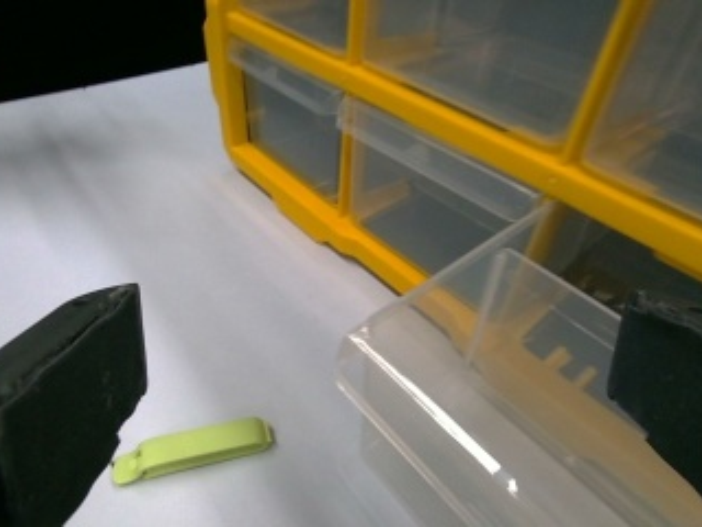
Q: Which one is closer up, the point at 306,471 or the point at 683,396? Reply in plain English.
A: Of the point at 306,471 and the point at 683,396, the one in front from the camera's view is the point at 683,396.
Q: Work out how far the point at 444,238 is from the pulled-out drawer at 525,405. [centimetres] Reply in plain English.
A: Going straight from the point at 444,238 to the pulled-out drawer at 525,405 covers 8.8 cm.
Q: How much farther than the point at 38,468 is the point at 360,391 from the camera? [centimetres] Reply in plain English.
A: The point at 360,391 sits deeper in the scene than the point at 38,468, by 7.4 cm.
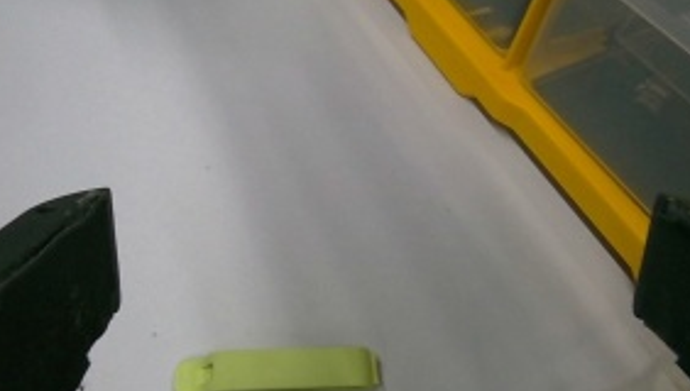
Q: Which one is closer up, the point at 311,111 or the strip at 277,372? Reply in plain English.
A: Of the point at 311,111 and the strip at 277,372, the one in front from the camera's view is the strip at 277,372.
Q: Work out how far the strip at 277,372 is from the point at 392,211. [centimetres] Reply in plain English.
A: Going straight from the strip at 277,372 to the point at 392,211 covers 8.1 cm.
